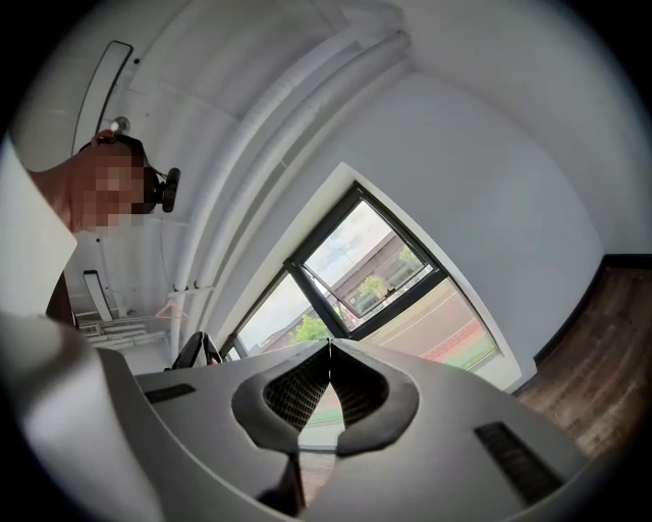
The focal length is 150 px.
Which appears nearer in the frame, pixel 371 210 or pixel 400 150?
pixel 400 150

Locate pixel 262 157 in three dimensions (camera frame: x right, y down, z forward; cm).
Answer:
(-38.2, -60.9, 73.4)

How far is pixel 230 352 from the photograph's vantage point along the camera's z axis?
208.5 cm

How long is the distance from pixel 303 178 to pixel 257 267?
0.774 m

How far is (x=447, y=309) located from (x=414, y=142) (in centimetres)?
110.6

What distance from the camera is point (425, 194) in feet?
2.066

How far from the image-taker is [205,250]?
3.280 feet

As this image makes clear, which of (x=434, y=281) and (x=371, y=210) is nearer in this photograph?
(x=434, y=281)

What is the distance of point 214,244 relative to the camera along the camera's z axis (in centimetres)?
96.4

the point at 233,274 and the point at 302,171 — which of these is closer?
the point at 302,171

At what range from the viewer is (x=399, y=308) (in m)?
1.004

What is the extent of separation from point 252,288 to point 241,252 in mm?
353

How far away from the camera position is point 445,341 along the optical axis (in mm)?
929

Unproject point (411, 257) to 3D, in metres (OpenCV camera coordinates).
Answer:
(0.619, -0.048, 1.075)

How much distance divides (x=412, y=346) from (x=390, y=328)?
23.0 centimetres

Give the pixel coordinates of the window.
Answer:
(367,270)

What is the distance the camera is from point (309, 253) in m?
1.324

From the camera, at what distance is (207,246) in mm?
985
